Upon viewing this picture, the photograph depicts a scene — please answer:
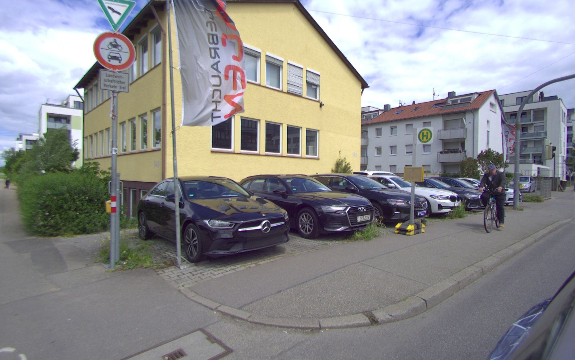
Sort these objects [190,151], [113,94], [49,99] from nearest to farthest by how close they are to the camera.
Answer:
[113,94] → [190,151] → [49,99]

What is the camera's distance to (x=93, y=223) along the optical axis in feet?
27.5

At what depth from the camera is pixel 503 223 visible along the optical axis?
26.4 ft

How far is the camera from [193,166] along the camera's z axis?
40.9ft

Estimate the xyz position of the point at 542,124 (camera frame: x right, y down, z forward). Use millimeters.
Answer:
(50488, -9722, 58009)

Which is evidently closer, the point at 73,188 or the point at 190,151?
the point at 73,188

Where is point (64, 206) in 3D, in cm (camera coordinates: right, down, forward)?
(-585, 76, 795)

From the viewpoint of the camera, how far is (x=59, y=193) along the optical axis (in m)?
7.91

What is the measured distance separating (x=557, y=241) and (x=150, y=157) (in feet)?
45.5

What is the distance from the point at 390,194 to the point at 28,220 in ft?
33.4

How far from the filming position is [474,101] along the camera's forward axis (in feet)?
117

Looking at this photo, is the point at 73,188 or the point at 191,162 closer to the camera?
the point at 73,188

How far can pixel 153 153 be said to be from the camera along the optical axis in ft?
41.6

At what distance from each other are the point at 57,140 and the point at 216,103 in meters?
47.8

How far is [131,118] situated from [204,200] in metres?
12.0

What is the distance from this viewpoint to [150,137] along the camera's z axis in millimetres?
13013

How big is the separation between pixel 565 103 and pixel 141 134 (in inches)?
2866

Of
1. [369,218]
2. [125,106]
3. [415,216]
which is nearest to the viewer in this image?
[369,218]

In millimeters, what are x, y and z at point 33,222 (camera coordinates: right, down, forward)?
(-6851, 1204, 8152)

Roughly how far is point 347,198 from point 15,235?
8990 millimetres

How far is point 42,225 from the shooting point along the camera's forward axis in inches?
312

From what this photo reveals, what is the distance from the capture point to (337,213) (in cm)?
629

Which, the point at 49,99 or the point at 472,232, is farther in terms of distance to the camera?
the point at 49,99
